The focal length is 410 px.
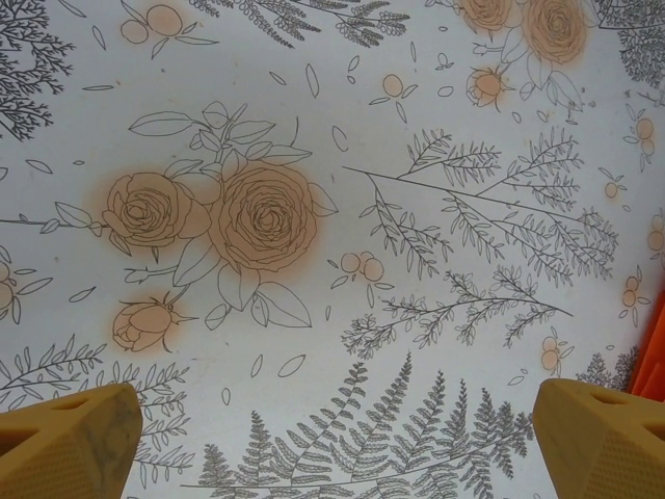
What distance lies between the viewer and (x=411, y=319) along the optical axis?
0.574ft

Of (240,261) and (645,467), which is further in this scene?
(240,261)

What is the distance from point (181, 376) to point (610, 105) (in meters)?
0.24

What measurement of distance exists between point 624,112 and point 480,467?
195 millimetres

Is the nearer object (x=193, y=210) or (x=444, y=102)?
(x=193, y=210)

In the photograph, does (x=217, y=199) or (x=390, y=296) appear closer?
(x=217, y=199)

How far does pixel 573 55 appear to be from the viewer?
0.20 meters

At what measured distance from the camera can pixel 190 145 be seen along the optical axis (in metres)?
0.15

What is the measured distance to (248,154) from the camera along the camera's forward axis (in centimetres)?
15.3

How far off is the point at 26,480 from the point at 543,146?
0.722ft

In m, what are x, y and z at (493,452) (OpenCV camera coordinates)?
(0.077, 0.095, 0.189)

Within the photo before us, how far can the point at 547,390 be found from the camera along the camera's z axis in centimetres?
8.9

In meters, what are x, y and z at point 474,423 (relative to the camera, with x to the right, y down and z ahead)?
(0.067, 0.080, 0.186)

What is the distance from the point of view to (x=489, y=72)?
187mm

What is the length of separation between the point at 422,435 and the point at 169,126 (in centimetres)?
16.1

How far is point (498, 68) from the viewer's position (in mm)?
188

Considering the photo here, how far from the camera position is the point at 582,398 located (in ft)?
0.26
